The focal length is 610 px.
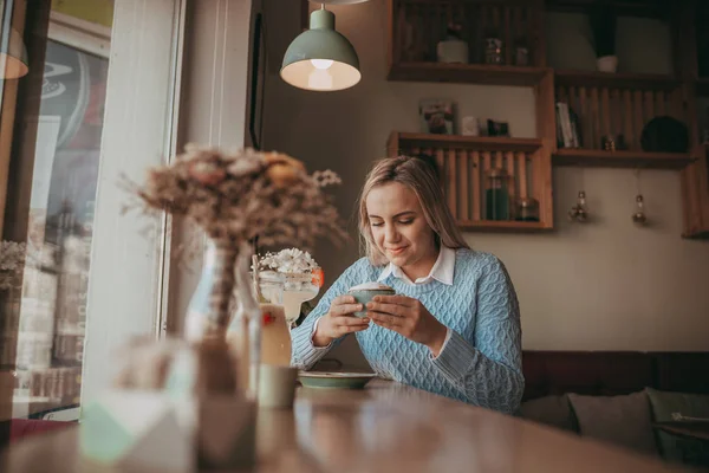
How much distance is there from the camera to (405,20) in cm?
357

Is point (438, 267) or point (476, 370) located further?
point (438, 267)

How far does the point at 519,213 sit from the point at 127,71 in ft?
7.58

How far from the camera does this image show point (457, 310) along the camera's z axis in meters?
1.81

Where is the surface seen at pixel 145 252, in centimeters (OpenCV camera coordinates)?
(-64, 5, 186)

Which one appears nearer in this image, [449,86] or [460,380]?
[460,380]

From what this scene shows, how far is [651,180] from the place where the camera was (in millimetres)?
3650

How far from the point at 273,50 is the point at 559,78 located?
169cm

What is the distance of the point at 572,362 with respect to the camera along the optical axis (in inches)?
124

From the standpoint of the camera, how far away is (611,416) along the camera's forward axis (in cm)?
282

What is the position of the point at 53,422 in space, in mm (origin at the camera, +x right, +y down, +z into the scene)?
(-626, 388, 1262)

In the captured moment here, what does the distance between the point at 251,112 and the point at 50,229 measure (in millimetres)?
1482

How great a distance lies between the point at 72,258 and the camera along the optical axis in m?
1.37

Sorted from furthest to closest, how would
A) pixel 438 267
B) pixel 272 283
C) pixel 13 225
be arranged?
pixel 438 267 → pixel 272 283 → pixel 13 225

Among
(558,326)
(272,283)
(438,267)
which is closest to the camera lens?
(272,283)

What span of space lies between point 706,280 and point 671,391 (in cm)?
87

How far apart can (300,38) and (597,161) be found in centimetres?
213

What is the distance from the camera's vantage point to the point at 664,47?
3.79 meters

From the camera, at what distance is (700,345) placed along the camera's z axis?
3549 millimetres

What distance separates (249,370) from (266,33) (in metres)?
3.02

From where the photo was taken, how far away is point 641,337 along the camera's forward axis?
139 inches

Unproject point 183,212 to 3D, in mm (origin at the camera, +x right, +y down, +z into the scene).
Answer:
(-176, -25, 624)

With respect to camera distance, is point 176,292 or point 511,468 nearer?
point 511,468
